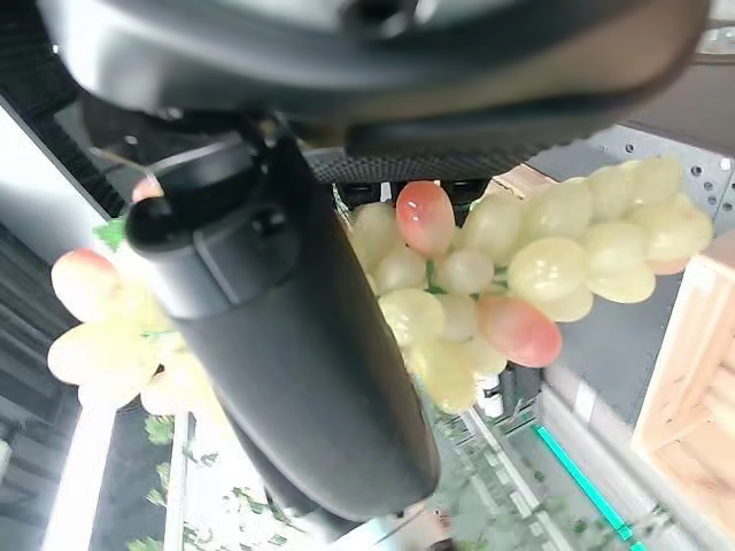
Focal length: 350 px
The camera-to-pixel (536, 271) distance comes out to 10 cm.
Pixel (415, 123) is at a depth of 6 cm.
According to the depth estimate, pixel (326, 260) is 6 cm from the camera.
